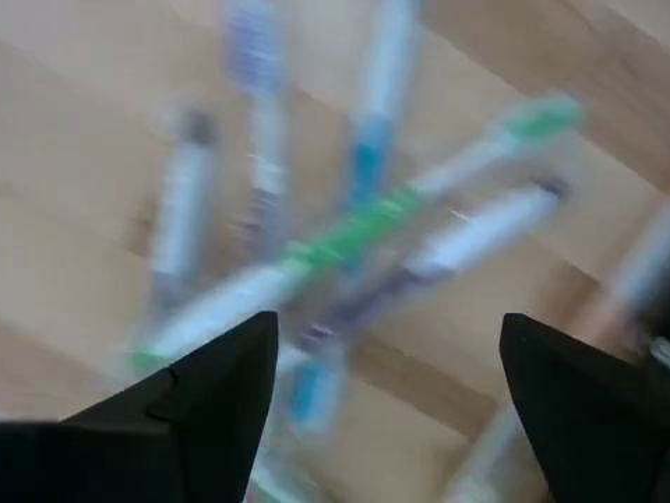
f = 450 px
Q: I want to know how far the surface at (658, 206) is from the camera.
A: 17.8 centimeters
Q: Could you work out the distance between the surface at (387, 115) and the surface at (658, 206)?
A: 11.5 centimeters
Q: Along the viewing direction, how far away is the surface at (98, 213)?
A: 17.7 centimeters
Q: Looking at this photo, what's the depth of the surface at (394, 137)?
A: 17.3 centimeters
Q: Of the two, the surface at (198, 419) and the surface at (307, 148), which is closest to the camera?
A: The surface at (198, 419)
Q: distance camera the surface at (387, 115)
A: 17.2 centimeters
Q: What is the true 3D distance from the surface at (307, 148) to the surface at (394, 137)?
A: 3.3 centimeters
